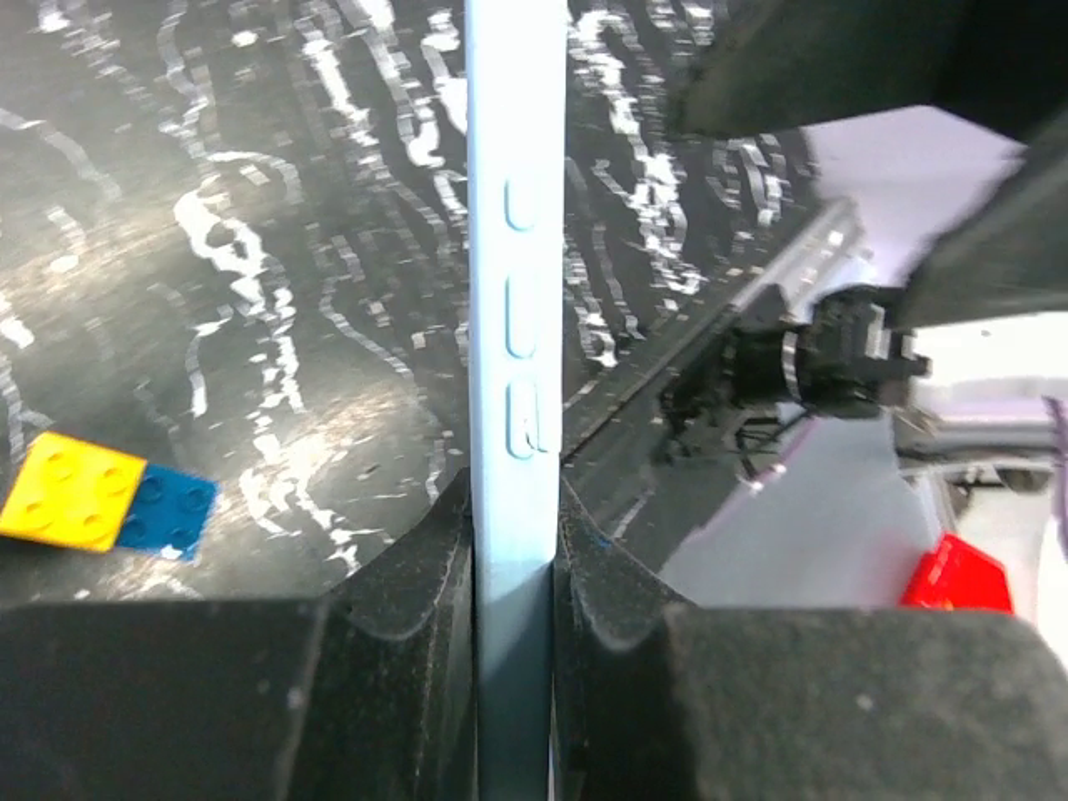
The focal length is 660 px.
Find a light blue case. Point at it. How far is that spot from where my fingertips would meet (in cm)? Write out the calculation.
Where the fingertips would meet: pixel (513, 485), depth: about 14.9 cm
Light blue case: pixel (518, 40), depth: about 7.4 cm
Forward = object depth - fingertip depth = 7.4 - 14.9 = -7.5 cm
Right of the fingertips: about 0.1 cm
Down from the fingertips: about -6.0 cm
Straight-line distance = sqrt(forward^2 + right^2 + down^2) = sqrt((-7.5)^2 + 0.1^2 + (-6.0)^2) = 9.6 cm
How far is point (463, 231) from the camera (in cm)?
38.2
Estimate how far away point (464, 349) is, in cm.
38.0
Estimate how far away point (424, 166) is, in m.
0.367
